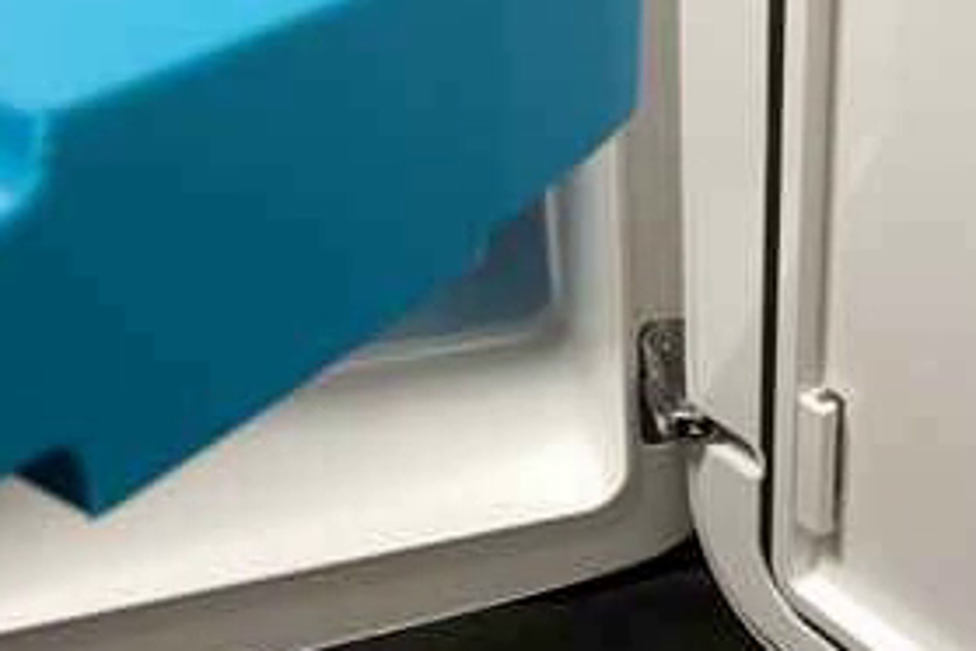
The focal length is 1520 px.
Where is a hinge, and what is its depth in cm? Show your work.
Location: (666, 414)
Endpoints: (644, 326), (682, 439)
Size in the image = sqrt((682 - 644)**2 + (439 - 326)**2) = 119 px
Physical size ~ 2.7 cm
Depth = focal length * physical size / size in the image = 1520 * 2.7 / 119 = 34.5 cm
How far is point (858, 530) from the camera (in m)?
0.327
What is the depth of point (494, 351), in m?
0.420
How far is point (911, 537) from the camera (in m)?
0.314
